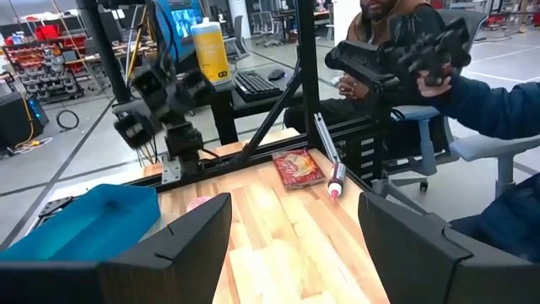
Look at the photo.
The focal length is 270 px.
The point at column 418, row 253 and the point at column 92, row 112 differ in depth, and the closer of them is the point at column 418, row 253.
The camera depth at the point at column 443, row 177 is 1960 mm.
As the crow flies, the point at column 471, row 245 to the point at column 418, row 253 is 12 mm.
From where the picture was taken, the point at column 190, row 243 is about 66 mm away.
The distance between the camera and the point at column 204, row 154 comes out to 822 mm.
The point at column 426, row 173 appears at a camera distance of 1323 mm.
